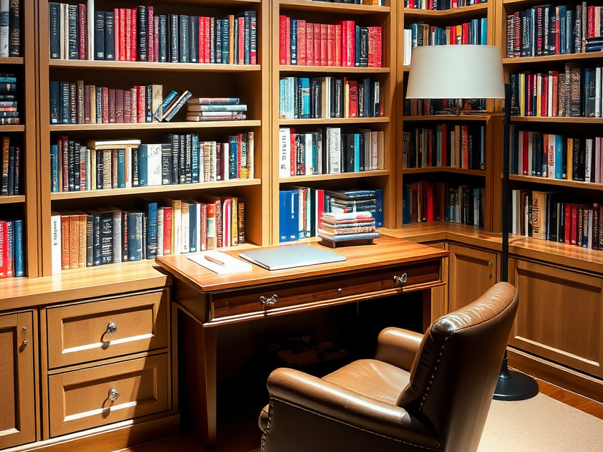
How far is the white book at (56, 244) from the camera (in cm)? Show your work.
Opposite edges: (56, 215), (56, 273)
Physical span: about 25.4 cm
Span in pixels = 273 - 215 = 58 px
Focal length: about 680 px
Depth = focal length * physical span / span in pixels = 680 * 25.4 / 58 = 297.8 cm
